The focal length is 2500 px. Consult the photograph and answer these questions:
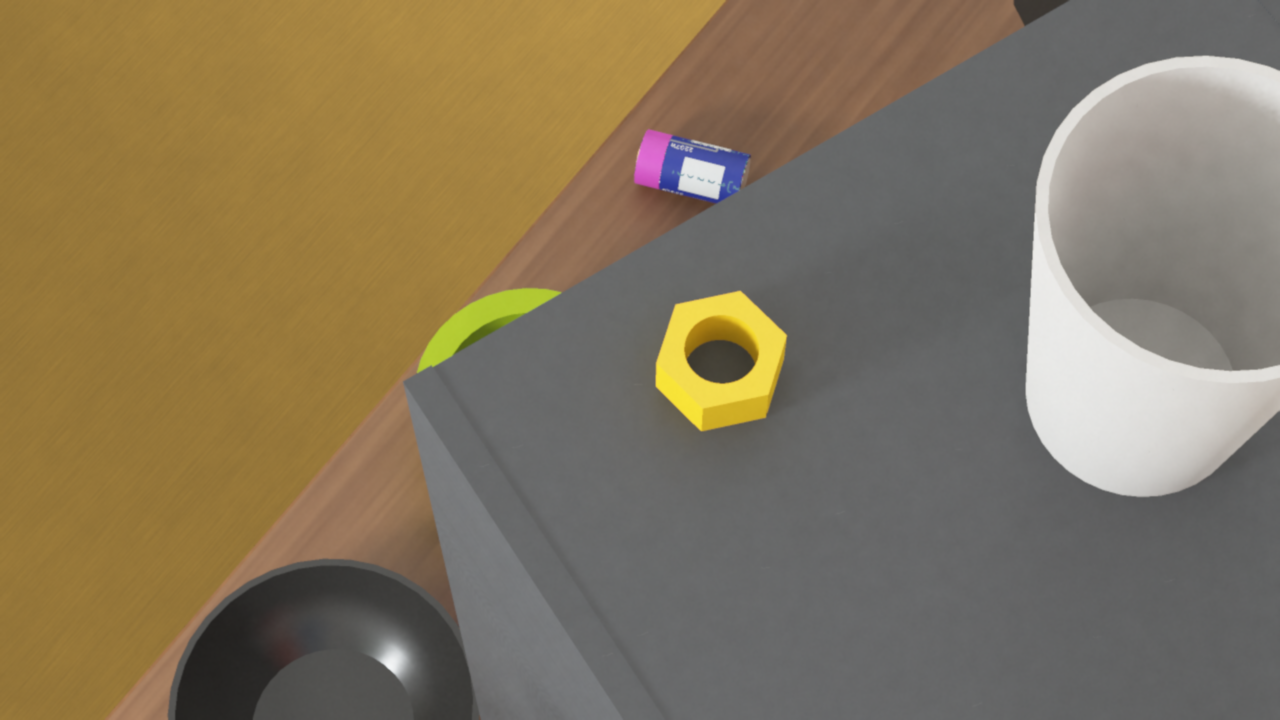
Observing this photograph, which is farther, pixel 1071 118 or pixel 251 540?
pixel 251 540

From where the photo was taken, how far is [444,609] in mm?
1063

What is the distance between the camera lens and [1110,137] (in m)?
0.63

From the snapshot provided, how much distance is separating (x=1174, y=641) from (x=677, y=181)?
53.0 centimetres

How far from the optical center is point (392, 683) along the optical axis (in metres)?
1.08

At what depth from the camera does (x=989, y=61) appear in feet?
2.44

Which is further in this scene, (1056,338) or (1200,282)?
(1200,282)

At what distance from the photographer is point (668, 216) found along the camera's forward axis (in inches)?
46.36

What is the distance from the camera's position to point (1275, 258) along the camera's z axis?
661 millimetres

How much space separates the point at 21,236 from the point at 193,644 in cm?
109.4

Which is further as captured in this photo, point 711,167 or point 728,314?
point 711,167

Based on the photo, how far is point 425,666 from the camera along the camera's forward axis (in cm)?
107.7

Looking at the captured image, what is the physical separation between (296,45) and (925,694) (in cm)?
156.8

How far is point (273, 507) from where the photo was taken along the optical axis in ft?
6.50

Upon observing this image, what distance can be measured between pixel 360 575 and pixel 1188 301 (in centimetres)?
47.3

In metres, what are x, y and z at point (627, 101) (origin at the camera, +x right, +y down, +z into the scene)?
(-0.011, -0.220, 2.126)

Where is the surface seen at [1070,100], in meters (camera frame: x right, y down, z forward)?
(0.127, -0.077, 0.740)
